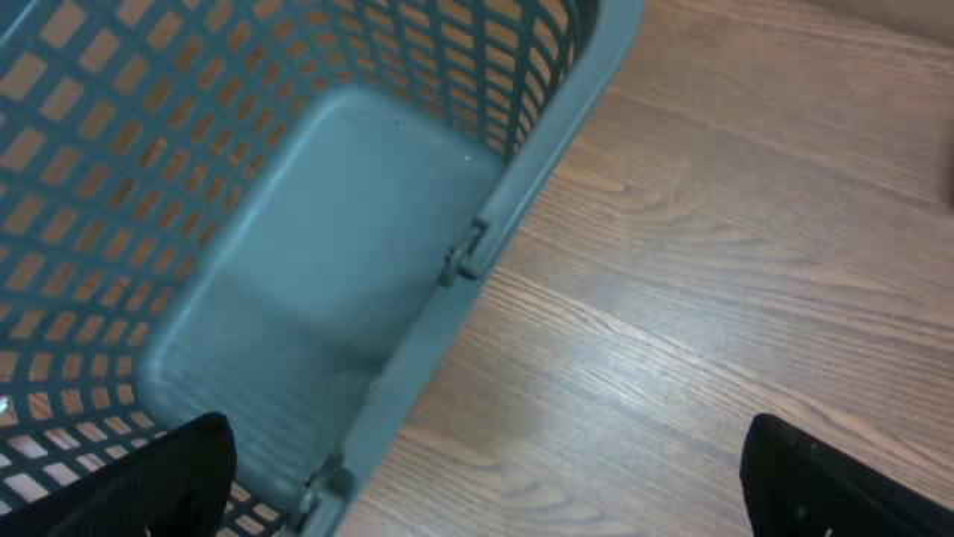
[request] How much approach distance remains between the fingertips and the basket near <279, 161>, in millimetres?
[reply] 394 mm
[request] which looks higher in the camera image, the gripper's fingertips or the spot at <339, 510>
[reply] The gripper's fingertips
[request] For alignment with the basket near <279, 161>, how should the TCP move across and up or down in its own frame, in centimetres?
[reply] Left: 19.4 cm / down: 3.9 cm
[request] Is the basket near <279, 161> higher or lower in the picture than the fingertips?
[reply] Higher
